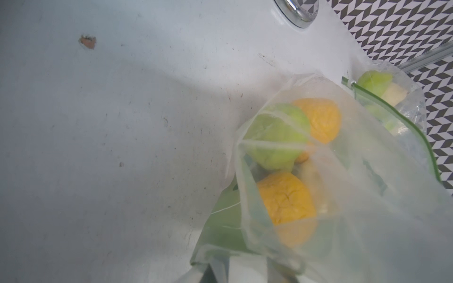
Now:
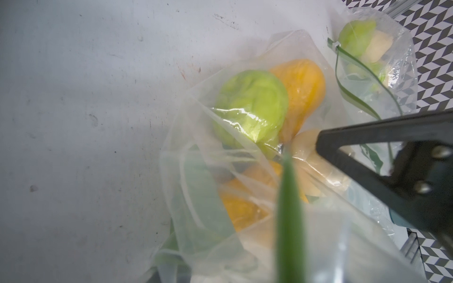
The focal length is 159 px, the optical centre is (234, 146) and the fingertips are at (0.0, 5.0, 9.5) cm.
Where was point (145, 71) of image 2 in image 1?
[204, 91]
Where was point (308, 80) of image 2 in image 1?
[328, 117]
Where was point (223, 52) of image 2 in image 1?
[261, 83]
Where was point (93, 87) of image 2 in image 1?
[169, 98]
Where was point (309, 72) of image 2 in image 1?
[329, 110]
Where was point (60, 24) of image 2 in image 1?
[157, 52]
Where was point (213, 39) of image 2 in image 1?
[255, 73]
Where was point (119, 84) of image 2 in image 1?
[185, 99]
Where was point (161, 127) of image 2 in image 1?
[208, 135]
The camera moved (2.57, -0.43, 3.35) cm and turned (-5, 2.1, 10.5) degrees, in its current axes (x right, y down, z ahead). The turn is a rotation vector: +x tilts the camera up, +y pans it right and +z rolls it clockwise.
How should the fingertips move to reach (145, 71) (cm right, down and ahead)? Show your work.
In image 1: (204, 91)
Lens distortion: small
With the camera's turn undone = (204, 91) rotated by (5, -2.1, -10.5) degrees = (186, 82)
Parallax in x = 186 - 145 = 41 px
Pixels from centre = 186 - 234 = -48 px
Depth = (focal length * move right - pixels from centre * move ahead) / parallax = (159 * 2.57 - (-48) * 3.35) / 41 = (408.63 - (-160.8)) / 41 = 569.43 / 41 = 13.9 cm
Right of the camera: about -7.8 cm
Down from the camera: about -6.2 cm
From the fingertips = (right, down, depth) - fingertips = (-7.8, -6.2, 13.9) - (0.0, 5.0, 9.5) = (-7.8, -11.2, 4.4) cm
Would the fingertips close on that exact spot? no
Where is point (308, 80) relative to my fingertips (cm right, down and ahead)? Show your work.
In image 1: (328, 117)
Lens distortion: small, but non-square pixels can throw off triangulation
Depth: about 15.5 cm
Right of the camera: about 7.2 cm
Down from the camera: about -6.1 cm
From the fingertips = (right, down, depth) - fingertips = (7.2, -6.1, 15.5) - (0.0, 5.0, 9.5) = (7.2, -11.1, 6.0) cm
Would the fingertips close on that exact spot? no
